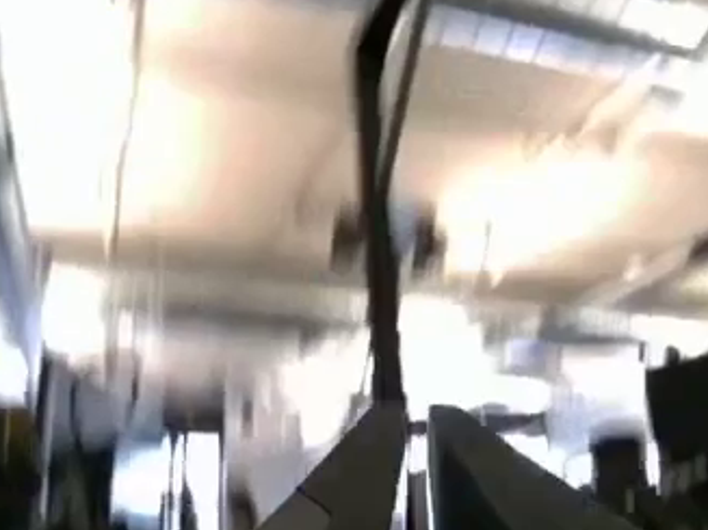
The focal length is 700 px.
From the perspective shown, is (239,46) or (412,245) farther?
(412,245)

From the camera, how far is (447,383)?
3.917m

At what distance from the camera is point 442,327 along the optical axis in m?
3.648

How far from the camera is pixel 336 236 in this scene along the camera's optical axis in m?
3.016

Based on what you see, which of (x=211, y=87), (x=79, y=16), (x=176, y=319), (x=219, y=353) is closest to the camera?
(x=79, y=16)

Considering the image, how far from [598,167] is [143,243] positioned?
72.93 inches

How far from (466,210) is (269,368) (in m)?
1.595

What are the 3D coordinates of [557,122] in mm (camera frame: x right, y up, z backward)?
(718, 502, -2533)

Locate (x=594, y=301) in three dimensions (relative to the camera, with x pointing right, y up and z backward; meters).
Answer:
(1.215, -0.190, -3.561)

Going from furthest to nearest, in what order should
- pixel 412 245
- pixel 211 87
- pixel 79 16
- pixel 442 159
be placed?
1. pixel 412 245
2. pixel 442 159
3. pixel 211 87
4. pixel 79 16

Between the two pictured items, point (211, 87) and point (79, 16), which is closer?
point (79, 16)

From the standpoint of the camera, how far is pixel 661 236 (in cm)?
315.3

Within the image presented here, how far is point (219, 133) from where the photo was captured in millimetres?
2468

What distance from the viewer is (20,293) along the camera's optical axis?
9.431 feet

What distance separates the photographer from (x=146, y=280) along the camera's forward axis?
3149mm

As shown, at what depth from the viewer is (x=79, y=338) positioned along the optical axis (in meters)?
3.447

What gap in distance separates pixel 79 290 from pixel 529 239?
202.6 centimetres

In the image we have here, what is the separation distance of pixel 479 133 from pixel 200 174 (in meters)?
1.032

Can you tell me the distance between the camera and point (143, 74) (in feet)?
7.310

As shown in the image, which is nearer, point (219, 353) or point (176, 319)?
point (176, 319)

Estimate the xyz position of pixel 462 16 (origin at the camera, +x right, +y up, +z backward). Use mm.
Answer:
(317, 730, -2128)

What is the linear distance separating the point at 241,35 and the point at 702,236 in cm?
223.9

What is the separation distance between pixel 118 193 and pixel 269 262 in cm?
74.7
